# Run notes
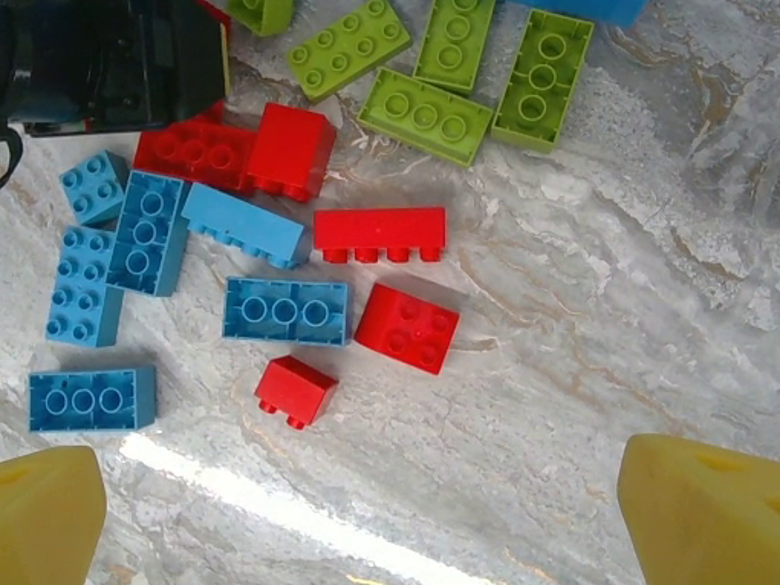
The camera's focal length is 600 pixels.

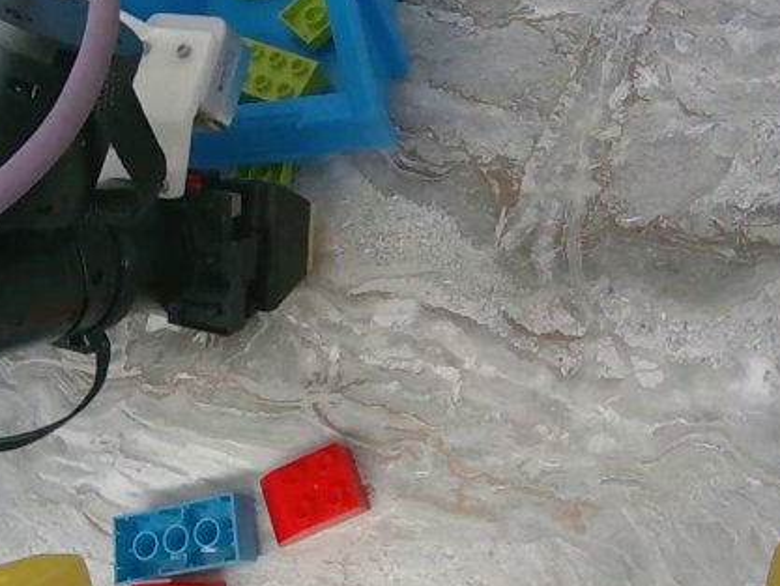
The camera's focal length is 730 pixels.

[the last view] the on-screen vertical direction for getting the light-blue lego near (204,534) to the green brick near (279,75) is up
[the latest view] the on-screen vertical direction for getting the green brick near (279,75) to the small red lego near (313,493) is down
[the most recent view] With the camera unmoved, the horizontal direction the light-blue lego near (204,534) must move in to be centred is right.
